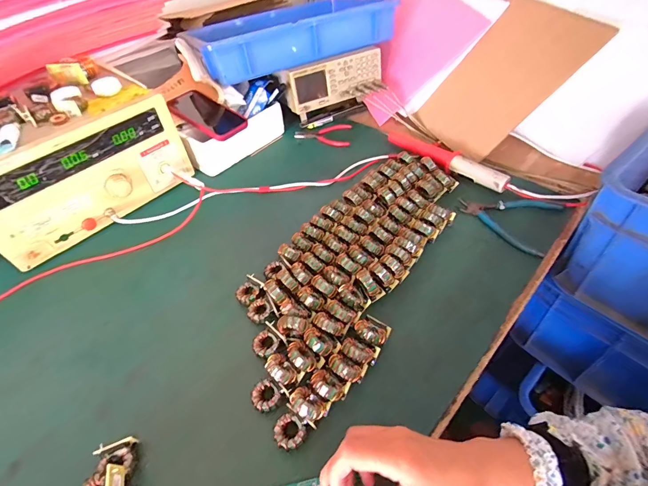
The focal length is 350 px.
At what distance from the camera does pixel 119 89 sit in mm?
580

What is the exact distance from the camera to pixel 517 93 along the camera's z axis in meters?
0.835

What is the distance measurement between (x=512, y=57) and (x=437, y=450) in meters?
0.820

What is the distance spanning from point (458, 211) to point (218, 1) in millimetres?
1287

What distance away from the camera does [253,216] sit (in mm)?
612

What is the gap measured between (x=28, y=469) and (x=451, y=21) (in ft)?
3.384

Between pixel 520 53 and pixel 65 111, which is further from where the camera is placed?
pixel 520 53

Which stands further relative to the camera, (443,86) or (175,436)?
(443,86)

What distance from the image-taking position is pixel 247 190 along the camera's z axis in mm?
624

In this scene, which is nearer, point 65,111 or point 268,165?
point 65,111

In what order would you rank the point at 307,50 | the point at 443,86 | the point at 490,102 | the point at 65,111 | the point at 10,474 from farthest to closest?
the point at 443,86 > the point at 490,102 > the point at 307,50 > the point at 65,111 > the point at 10,474

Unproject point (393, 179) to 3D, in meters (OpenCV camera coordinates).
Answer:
(0.118, -0.109, 0.588)

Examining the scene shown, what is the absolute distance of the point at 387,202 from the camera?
559 mm

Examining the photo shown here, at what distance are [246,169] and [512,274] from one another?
509mm

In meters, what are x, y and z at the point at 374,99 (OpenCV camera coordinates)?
(0.104, -0.299, 0.719)

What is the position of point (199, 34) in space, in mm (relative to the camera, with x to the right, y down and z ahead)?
(-289, -482, 800)

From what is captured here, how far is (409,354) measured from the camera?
15.94 inches

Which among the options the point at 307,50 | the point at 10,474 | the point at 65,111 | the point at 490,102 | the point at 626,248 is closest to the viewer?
the point at 10,474

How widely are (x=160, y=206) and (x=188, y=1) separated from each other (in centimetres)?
111.2

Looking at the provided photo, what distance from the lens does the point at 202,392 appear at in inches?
15.86

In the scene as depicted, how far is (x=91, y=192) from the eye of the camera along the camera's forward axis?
58.5 cm

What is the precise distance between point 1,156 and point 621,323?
0.867 meters

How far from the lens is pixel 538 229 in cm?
52.7
